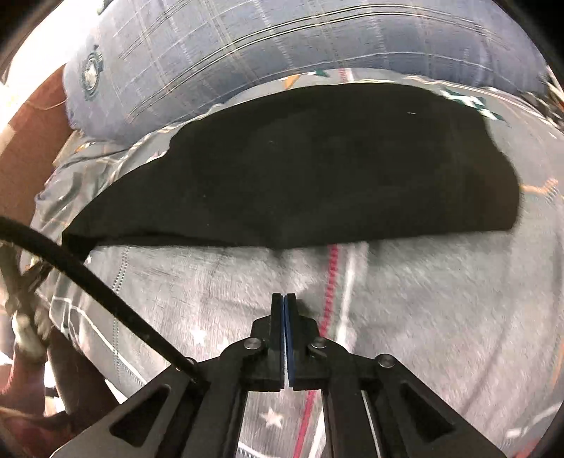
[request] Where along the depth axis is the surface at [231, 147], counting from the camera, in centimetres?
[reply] about 16.9 cm
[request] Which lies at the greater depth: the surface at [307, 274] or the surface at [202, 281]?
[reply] the surface at [202, 281]
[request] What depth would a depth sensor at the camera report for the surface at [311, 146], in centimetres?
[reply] about 13.9 cm
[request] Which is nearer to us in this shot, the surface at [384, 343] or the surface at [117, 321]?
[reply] the surface at [384, 343]
